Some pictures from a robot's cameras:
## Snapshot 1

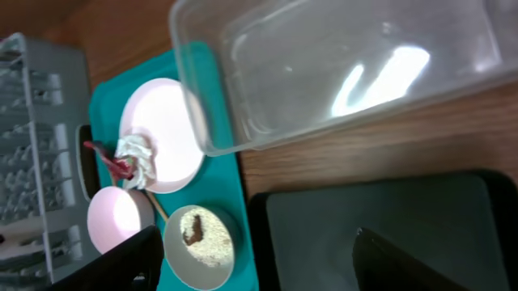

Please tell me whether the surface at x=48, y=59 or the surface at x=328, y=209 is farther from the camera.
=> the surface at x=48, y=59
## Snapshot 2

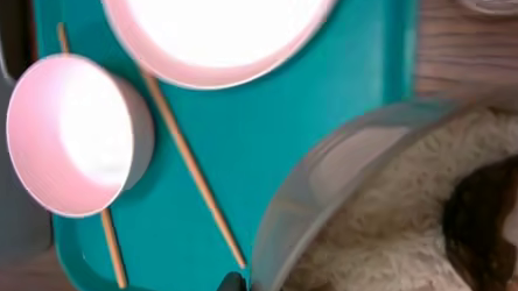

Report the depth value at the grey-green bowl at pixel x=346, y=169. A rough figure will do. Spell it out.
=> seventy-nine millimetres
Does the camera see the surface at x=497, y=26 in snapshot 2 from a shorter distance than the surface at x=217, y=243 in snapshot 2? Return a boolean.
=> true
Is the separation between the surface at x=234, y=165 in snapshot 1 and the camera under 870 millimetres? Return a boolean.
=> true
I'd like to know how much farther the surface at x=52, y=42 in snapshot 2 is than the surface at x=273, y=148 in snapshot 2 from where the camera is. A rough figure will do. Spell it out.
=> sixty-four millimetres
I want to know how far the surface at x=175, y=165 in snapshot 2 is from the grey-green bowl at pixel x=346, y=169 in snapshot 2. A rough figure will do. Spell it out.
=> two hundred thirty-five millimetres
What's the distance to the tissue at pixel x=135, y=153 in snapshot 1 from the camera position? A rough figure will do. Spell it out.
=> four hundred thirty-one millimetres
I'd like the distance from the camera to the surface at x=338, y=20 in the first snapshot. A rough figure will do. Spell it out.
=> three hundred seventeen millimetres
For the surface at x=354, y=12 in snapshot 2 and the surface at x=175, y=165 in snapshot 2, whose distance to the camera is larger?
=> the surface at x=175, y=165 in snapshot 2
